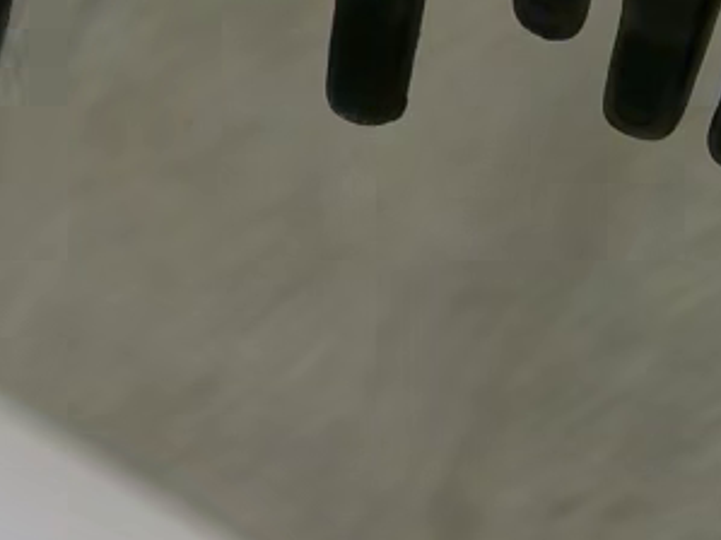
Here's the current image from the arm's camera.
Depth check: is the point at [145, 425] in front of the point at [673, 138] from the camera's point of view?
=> no
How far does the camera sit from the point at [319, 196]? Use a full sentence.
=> The camera is separated from the point at [319, 196] by 74.7 centimetres.
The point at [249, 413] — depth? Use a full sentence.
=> Along the camera's viewing axis, the point at [249, 413] is 75.3 centimetres out.
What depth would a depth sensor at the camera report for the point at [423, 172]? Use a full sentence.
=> The camera is separated from the point at [423, 172] by 71.1 centimetres.
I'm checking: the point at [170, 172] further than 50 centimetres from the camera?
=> yes
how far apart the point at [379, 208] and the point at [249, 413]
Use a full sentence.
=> The estimated distance from the point at [249, 413] to the point at [379, 208] is 19.3 centimetres.
